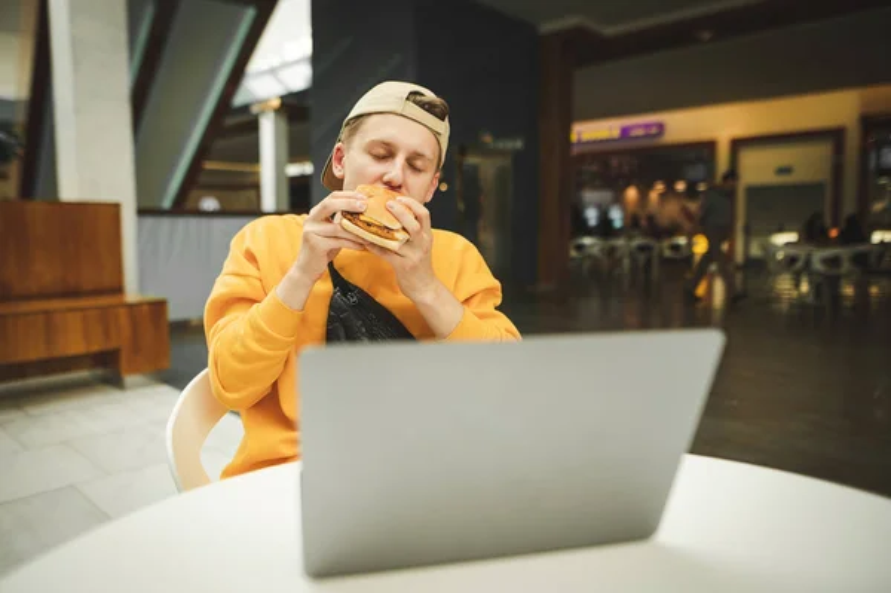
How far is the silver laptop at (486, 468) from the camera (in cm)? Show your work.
Edge pixels: (299, 447), (697, 428)
Physical span ≈ 31.9 cm
Span in the image = √((697 - 299)² + (447 - 428)²) = 398 px
Focal length ≈ 610 px
Distance from the camera = focal length × physical span / span in the image = 610 × 31.9 / 398 = 48.9 cm
